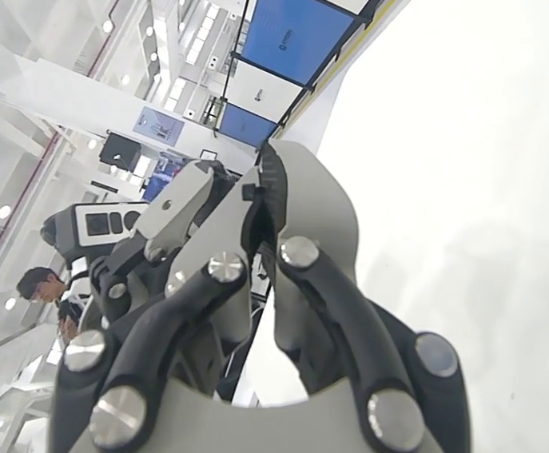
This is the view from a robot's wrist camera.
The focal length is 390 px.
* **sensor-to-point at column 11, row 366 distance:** 7.44 m
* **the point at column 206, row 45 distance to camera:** 6.52 m
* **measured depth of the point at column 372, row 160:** 0.41 m
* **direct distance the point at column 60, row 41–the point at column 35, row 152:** 2.12 m
